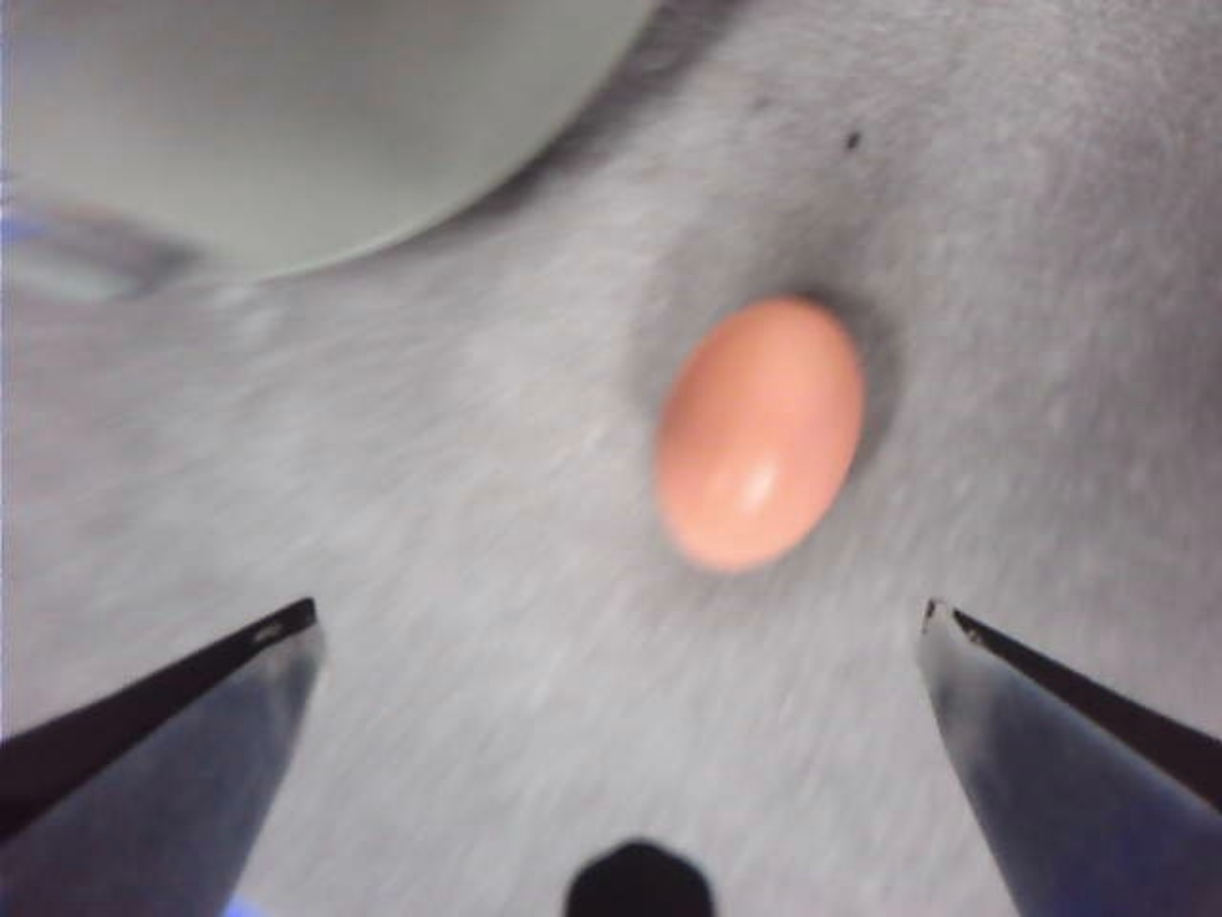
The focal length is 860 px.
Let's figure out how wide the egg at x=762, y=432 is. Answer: about 0.042 m
